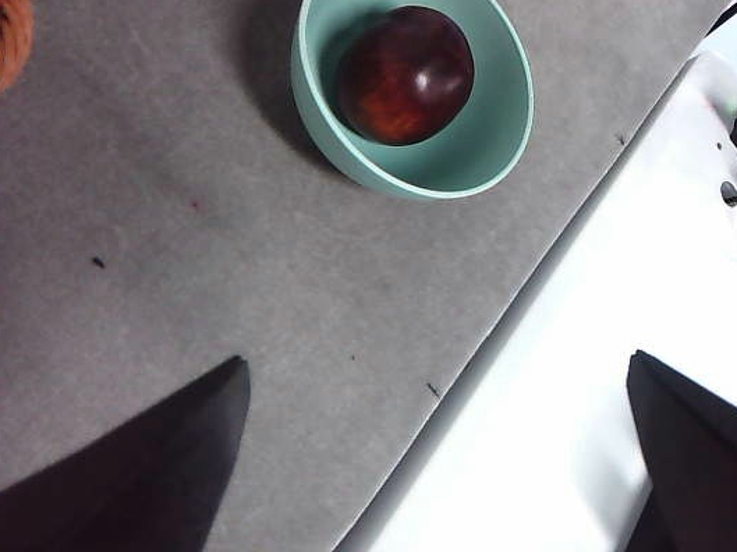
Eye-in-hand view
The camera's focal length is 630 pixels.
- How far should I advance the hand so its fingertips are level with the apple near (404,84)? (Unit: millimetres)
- 179mm.
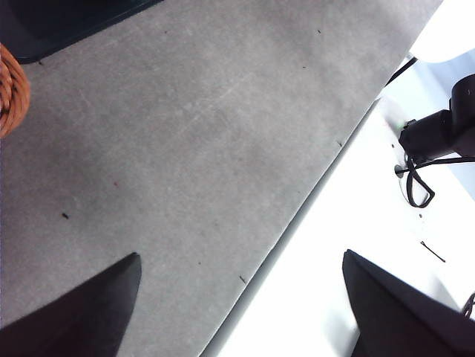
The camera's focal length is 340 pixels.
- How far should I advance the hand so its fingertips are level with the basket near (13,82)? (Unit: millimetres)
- 100mm.
